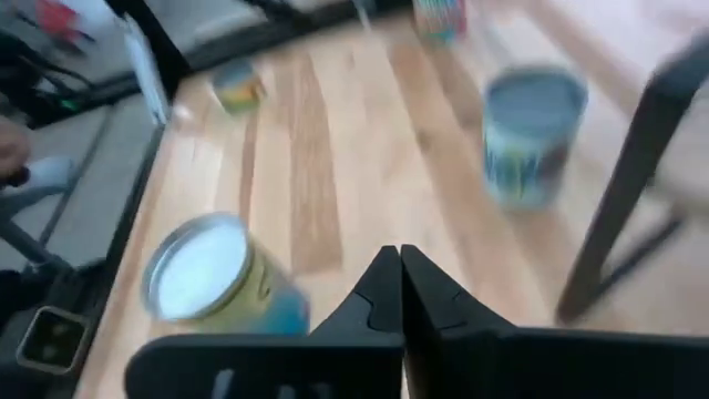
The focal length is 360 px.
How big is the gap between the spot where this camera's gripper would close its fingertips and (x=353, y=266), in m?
0.182

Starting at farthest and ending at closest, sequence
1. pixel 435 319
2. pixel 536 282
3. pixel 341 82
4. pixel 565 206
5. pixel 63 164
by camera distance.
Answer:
1. pixel 63 164
2. pixel 341 82
3. pixel 565 206
4. pixel 536 282
5. pixel 435 319

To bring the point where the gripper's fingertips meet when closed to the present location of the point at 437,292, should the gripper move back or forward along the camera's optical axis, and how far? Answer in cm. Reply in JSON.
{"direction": "back", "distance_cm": 3.5}

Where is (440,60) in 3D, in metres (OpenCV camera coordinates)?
(0.092, -0.168, 0.422)

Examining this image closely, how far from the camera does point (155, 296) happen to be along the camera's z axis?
0.199 metres

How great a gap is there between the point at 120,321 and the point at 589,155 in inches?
16.81

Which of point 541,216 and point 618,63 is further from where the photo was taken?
point 618,63

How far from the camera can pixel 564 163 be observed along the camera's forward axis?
0.829 feet

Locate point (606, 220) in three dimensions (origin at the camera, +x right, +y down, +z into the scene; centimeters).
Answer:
(9.6, 0.6, 14.1)

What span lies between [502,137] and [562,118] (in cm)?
3.7

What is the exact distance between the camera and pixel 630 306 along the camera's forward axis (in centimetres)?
21.4

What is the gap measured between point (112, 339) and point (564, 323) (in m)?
0.358

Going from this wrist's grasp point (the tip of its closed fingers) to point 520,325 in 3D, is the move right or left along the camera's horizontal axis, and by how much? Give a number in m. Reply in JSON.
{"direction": "right", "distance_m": 0.089}

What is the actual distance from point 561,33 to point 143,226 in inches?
19.72

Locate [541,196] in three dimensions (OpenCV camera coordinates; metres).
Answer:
(0.134, -0.006, 0.269)

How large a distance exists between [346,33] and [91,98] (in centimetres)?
43.5

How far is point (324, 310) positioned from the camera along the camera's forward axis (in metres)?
0.272

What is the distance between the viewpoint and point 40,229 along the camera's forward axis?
43.8 cm

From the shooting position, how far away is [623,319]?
0.211 meters

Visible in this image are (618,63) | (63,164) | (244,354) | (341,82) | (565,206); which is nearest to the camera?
(244,354)

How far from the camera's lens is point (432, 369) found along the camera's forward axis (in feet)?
0.220

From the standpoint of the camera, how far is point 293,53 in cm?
53.3

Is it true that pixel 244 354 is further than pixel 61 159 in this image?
No

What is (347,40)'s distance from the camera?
510 mm

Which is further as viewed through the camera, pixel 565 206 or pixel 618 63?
pixel 618 63

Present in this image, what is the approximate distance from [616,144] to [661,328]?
147mm

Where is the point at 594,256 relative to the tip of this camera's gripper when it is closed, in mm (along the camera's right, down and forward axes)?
(95, 5, 54)
